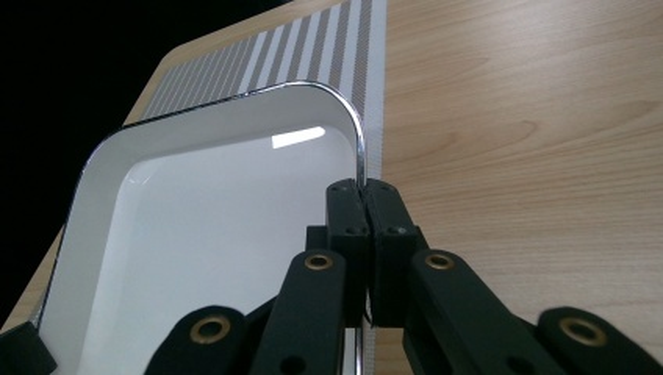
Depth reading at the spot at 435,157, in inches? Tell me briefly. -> I'd estimate 7.9 inches.
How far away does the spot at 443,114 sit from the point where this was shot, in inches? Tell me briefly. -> It's roughly 8.5 inches from the lens.
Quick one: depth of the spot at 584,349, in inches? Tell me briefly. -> The depth is 2.0 inches.
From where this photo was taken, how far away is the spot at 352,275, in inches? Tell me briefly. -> I'd estimate 3.0 inches.
